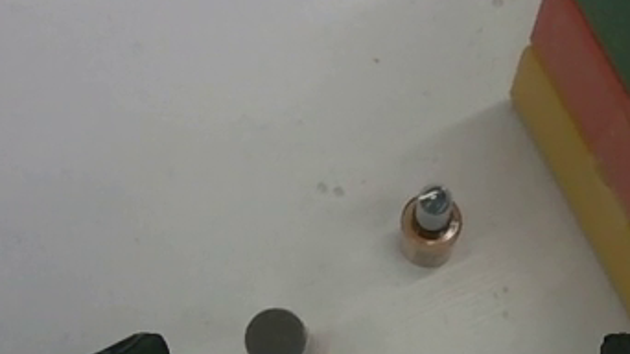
Q: Measuring distance in pixels from the image's bottom edge, which of the smaller grey-tipped tube at x=431, y=224 or the dark-capped peach tube at x=279, y=340 is farther?
A: The smaller grey-tipped tube.
Q: In standard image coordinates, is the x value of the smaller grey-tipped tube at x=431, y=224 greater than half the image width?
A: Yes.
Q: With the camera turning leftward, would whatever is at the centre of the current view leave the shot later or earlier than the smaller grey-tipped tube at x=431, y=224?
A: Later.
